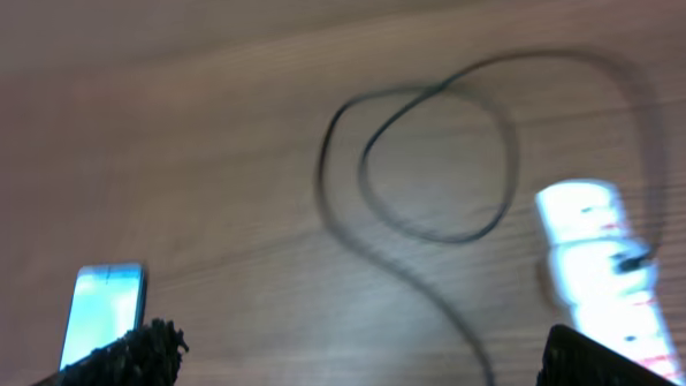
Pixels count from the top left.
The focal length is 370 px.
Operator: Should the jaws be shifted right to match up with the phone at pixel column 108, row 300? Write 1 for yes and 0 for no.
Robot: 0
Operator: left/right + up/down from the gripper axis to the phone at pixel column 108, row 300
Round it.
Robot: The alignment correction needed for the phone at pixel column 108, row 300 in the tool frame is 25 cm to the left and 17 cm down.
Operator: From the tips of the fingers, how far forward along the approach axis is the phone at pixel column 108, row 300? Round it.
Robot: Ignoring sideways offset, the phone at pixel column 108, row 300 is ahead of the fingertips along the approach axis by 22 cm.
